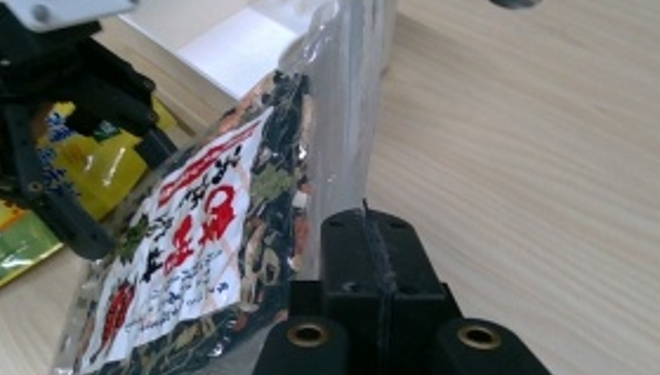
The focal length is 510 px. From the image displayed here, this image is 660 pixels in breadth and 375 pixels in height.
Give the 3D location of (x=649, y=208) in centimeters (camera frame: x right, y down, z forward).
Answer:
(19.4, 1.3, 31.7)

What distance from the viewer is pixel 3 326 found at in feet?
0.975

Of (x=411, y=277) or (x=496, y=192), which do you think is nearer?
(x=411, y=277)

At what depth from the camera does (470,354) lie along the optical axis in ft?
0.216

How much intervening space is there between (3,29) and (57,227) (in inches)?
3.75

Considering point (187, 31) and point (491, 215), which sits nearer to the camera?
point (491, 215)

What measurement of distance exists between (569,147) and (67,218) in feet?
1.019

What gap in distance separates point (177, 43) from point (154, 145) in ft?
0.550

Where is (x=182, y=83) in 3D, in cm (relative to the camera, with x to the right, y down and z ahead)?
(-11.8, -8.2, 40.8)

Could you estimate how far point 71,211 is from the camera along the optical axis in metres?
0.248

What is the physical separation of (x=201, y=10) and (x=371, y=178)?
0.219 metres

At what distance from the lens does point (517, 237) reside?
311 millimetres

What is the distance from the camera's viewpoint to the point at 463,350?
67 mm

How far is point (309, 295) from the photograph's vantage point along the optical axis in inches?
3.40

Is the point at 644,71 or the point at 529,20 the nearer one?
the point at 644,71

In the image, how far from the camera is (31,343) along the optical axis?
0.950 ft

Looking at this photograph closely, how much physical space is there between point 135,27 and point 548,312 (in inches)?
13.46

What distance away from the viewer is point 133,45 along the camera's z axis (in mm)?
436

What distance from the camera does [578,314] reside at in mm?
279

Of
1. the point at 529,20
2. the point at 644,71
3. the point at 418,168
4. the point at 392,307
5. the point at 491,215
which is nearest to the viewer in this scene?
the point at 392,307

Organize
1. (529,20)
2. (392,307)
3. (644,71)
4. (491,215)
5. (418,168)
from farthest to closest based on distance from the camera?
1. (529,20)
2. (644,71)
3. (418,168)
4. (491,215)
5. (392,307)

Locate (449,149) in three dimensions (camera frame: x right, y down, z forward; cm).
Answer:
(8.1, -2.5, 35.5)

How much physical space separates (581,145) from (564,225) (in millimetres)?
68
